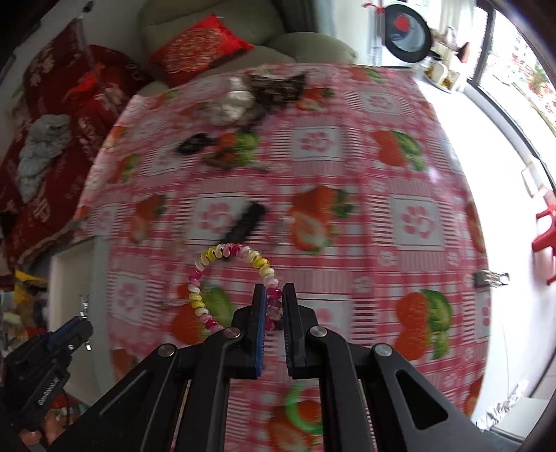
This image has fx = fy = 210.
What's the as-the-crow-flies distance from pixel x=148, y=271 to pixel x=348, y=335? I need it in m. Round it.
That's roughly 0.26 m.

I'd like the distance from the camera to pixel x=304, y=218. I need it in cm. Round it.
It's roughly 24 cm from the lens.

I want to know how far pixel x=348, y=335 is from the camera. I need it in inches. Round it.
It's 7 in away.

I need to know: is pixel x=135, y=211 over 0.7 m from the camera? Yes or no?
No

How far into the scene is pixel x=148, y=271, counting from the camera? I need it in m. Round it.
0.26 m from the camera.

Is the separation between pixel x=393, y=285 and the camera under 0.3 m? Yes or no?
Yes

